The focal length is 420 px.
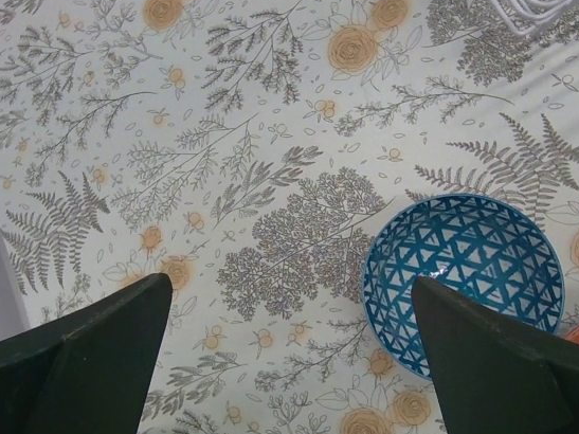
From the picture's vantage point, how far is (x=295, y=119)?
346mm

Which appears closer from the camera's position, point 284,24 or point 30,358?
point 30,358

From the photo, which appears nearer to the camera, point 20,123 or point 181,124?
point 181,124

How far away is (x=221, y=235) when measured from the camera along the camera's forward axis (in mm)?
354

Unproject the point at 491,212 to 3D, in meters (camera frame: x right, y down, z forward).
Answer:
(0.126, -0.003, 0.256)

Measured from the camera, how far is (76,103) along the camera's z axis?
403 millimetres

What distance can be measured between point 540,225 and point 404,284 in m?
0.105

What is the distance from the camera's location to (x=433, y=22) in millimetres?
326

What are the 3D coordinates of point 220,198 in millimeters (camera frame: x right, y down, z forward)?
(-59, -16, 357)

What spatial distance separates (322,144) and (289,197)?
5.0cm

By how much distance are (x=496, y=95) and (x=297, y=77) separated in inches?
6.11

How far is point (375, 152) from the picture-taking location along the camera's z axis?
1.075ft

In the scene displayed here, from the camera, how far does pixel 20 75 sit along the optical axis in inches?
16.65

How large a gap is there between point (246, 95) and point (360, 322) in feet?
0.691

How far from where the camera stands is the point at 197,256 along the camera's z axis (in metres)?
0.358

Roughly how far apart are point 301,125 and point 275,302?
14.6 centimetres

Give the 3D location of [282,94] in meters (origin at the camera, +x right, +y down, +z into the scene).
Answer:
(-0.006, -0.102, 0.351)

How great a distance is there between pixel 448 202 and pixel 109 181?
29.6cm

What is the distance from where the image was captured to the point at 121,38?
1.300 feet

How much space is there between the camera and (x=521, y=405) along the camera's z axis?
3.03 inches

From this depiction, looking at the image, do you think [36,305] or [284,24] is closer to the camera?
[284,24]

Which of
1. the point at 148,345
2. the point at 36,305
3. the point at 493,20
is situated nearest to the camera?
the point at 148,345

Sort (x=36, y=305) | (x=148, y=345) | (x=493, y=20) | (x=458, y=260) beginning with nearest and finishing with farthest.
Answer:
(x=148, y=345) → (x=458, y=260) → (x=493, y=20) → (x=36, y=305)
